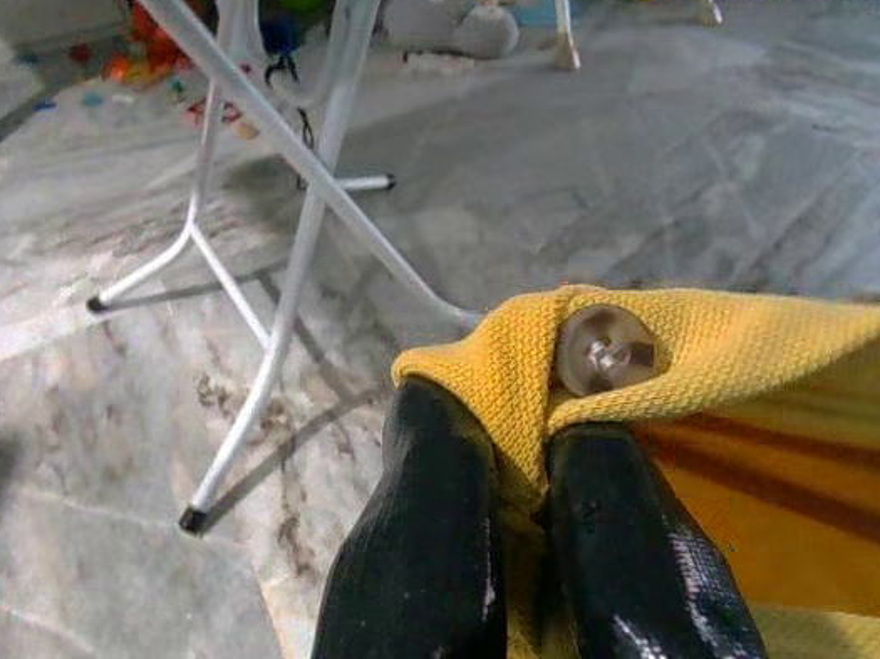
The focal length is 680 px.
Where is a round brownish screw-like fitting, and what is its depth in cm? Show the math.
Position in the image: (604, 354)
Opposite edges: (555, 358), (653, 336)
Size in the image = √((653 − 555)² + (358 − 336)²) = 100 px
Actual size ≈ 1.2 cm
Depth = focal length × actual size / size in the image = 680 × 1.2 / 100 = 8.2 cm
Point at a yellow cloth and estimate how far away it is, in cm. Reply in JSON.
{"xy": [790, 418], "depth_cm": 9.7}
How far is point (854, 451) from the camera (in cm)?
10.9
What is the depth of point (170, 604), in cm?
80.7
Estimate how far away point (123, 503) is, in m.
0.898
